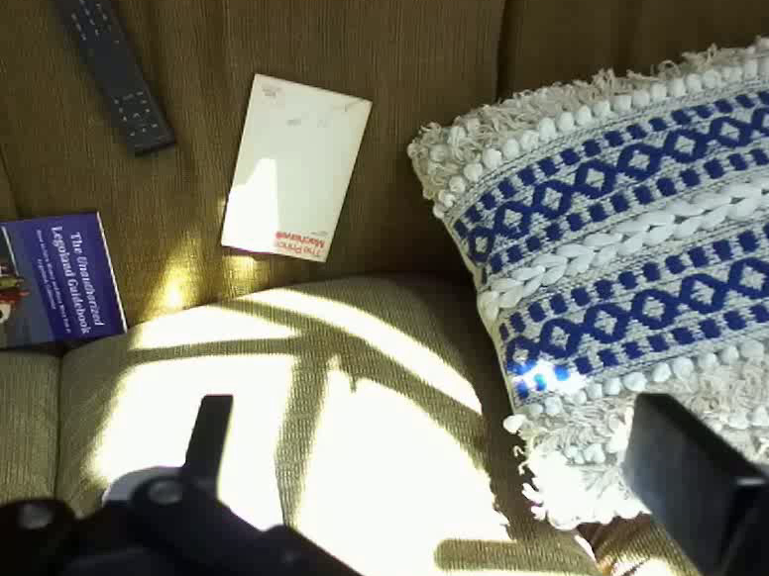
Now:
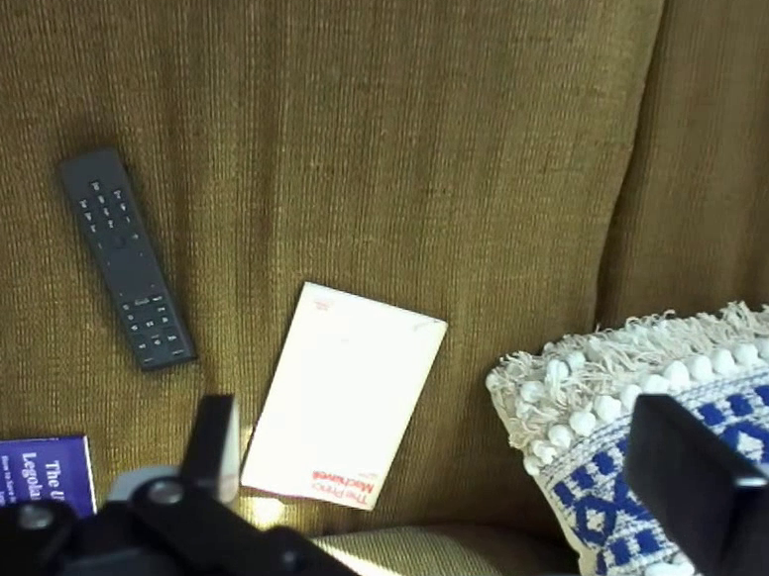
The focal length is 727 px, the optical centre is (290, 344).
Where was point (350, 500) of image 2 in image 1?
[307, 254]
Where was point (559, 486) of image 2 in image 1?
[457, 223]
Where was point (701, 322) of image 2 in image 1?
[574, 87]
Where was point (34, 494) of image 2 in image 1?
[64, 260]
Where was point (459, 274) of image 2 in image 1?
[378, 59]
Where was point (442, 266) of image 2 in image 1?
[364, 53]
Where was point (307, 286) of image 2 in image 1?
[257, 77]
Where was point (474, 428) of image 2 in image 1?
[401, 190]
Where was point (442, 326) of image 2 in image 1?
[368, 104]
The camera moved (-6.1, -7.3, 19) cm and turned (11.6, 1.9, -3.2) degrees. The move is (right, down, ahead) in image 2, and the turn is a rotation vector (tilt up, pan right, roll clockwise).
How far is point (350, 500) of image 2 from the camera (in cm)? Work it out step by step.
Match in image 1: (307, 254)
Lens distortion: small
Corrected for the turn = (307, 254) rotated by (-11.6, -1.9, 3.2) degrees = (284, 402)
Shift in y = 402 - 500 = -98 px
Pixels from centre = 402 - 344 = 58 px
Depth = (focal length * move down - pixels from centre * move ahead) / shift = (727 * (-7.3) - 58 * 19) / (-98) = (-5307.1 - 1102) / (-98) = -6409.1 / (-98) = 65.4 cm
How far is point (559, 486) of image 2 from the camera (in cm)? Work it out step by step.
Match in image 1: (457, 223)
Lens distortion: small
Corrected for the turn = (457, 223) rotated by (-11.6, -1.9, 3.2) degrees = (432, 380)
Shift in x = 432 - 559 = -127 px
Pixels from centre = 432 - 290 = 142 px
Depth = (focal length * move right - pixels from centre * move ahead) / shift = (727 * (-6.1) - 142 * 19) / (-127) = (-4434.7 - 2698) / (-127) = -7132.7 / (-127) = 56.2 cm
